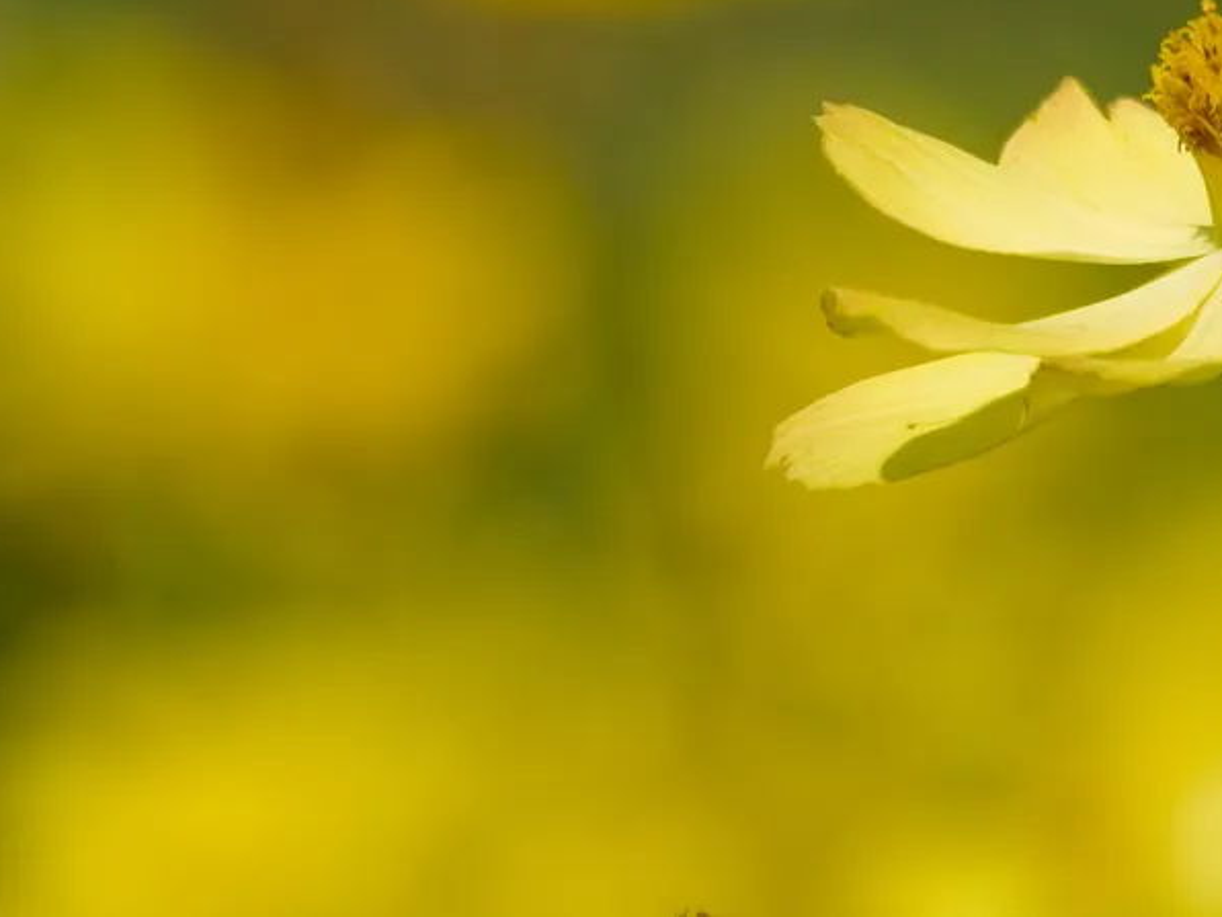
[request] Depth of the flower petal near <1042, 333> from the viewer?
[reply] About 226 millimeters.
